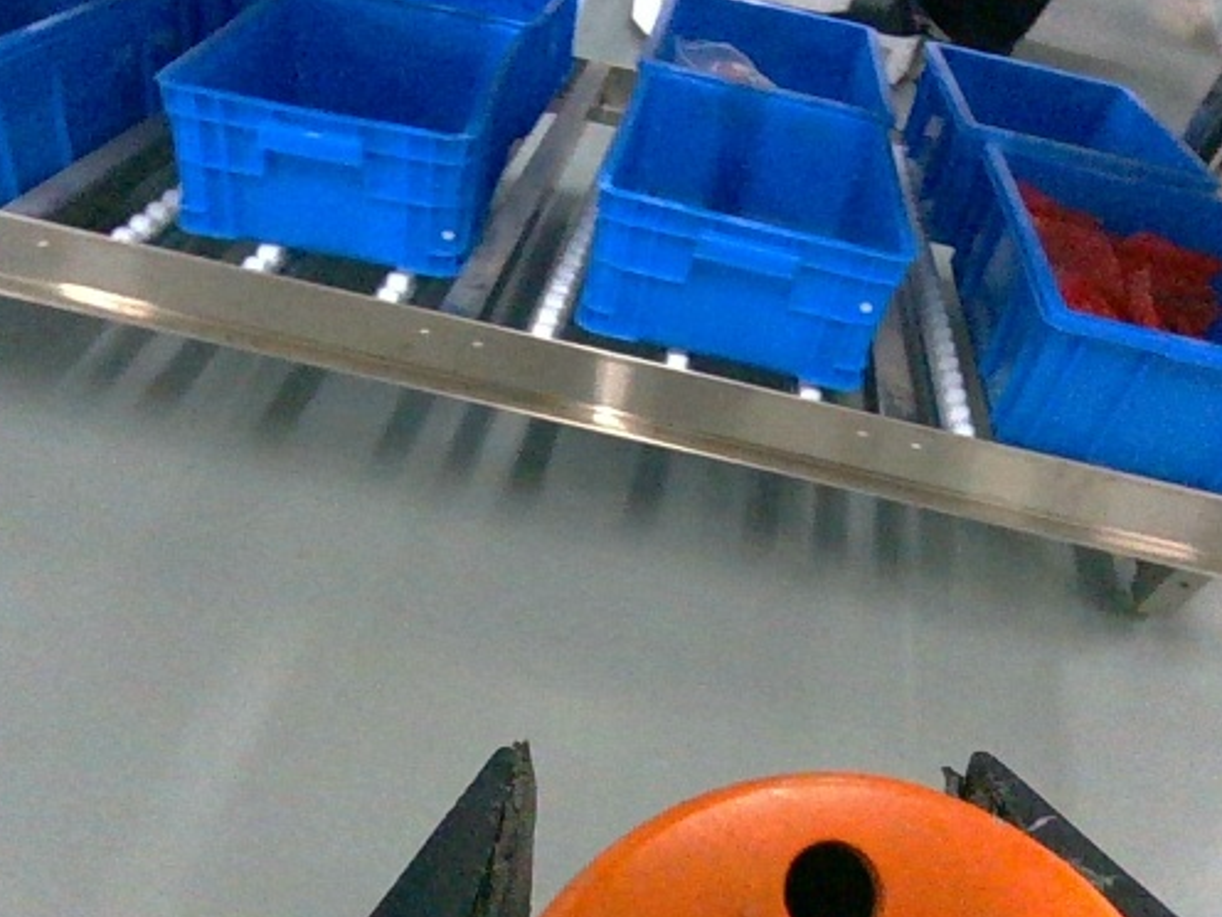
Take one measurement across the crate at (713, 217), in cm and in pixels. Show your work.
Physical size ≈ 31.2 cm
Opposite edges: (600, 191), (907, 263)
Size in the image = √((907 − 600)² + (263 − 191)²) = 315 px
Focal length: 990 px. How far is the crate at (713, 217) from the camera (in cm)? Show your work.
Depth = focal length × physical size ÷ size in the image = 990 × 31.2 ÷ 315 = 98.1 cm
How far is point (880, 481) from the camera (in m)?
1.07
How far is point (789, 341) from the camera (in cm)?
105.4
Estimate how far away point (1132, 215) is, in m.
1.33
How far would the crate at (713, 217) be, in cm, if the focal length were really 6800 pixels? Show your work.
Depth = focal length × physical size ÷ size in the image = 6800 × 31.2 ÷ 315 = 673.5 cm
